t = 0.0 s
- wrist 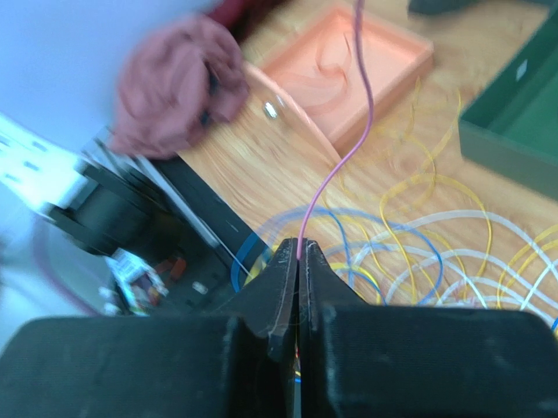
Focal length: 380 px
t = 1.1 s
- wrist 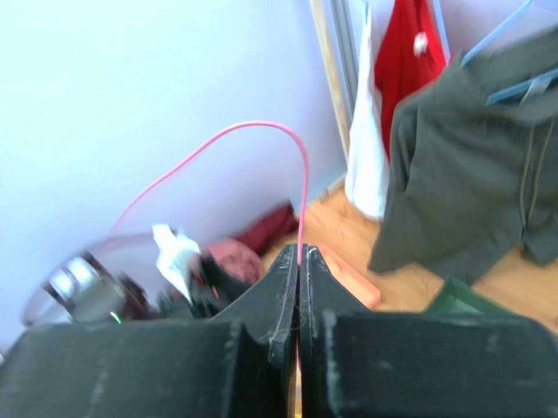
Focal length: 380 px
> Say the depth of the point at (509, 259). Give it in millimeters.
737
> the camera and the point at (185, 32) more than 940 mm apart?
No.
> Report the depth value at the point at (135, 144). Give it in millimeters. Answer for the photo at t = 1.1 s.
748
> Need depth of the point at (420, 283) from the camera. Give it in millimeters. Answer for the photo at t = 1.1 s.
765
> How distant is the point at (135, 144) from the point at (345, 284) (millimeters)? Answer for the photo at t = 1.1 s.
521
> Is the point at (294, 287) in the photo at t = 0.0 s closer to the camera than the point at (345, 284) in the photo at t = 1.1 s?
Yes.
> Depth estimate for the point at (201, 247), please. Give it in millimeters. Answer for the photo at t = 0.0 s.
448
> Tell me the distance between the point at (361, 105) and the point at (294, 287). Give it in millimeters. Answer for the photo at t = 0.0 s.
392
